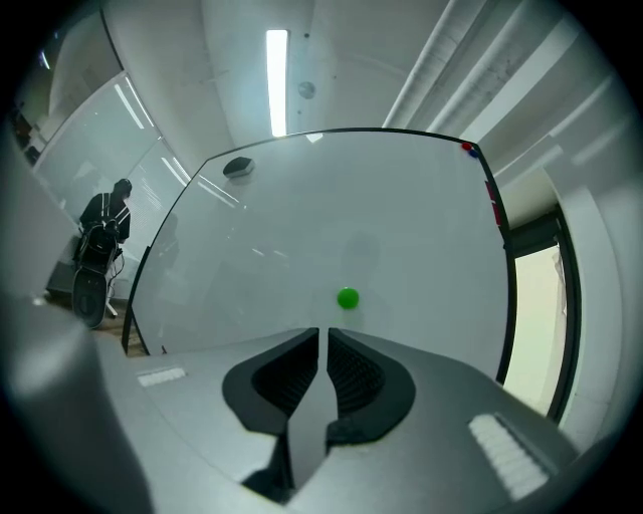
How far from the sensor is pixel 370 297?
0.667 ft

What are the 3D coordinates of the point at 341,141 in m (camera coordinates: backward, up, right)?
(-0.372, 0.323, 0.048)

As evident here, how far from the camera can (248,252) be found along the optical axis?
295mm

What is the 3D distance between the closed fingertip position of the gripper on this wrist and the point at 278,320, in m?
0.144

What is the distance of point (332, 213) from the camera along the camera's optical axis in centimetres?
27.7

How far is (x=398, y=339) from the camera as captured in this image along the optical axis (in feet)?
0.561

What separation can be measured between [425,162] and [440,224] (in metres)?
0.169

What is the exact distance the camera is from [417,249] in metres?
0.210

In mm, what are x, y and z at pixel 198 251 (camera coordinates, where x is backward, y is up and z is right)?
(-351, 8, -349)

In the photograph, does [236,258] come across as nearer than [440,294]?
No

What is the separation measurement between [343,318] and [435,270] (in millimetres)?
151

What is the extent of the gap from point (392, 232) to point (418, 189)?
0.114 m

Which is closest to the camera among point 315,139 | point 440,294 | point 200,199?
point 440,294

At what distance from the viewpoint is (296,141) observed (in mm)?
437

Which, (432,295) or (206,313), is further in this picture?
(206,313)

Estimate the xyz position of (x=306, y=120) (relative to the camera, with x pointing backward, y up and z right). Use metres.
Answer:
(-1.783, 1.945, -0.251)

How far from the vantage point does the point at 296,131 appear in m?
1.982

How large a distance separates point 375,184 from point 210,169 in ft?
2.529

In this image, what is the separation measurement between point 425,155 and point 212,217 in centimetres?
59.8

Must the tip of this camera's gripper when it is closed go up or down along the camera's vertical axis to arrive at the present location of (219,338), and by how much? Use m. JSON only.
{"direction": "down", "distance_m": 0.111}

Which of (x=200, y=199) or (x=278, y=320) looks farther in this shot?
(x=200, y=199)

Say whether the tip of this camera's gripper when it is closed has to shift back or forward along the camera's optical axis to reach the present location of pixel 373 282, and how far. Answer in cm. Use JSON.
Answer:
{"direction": "forward", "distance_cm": 10.4}

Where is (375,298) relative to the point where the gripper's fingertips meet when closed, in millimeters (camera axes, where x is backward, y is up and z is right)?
(-94, -9, 78)

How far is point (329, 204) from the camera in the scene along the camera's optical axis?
0.288 meters

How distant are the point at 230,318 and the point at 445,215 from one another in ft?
1.408

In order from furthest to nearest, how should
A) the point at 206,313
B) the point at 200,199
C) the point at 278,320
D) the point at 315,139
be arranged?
the point at 200,199 > the point at 315,139 > the point at 206,313 > the point at 278,320

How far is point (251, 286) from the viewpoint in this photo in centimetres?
26.2
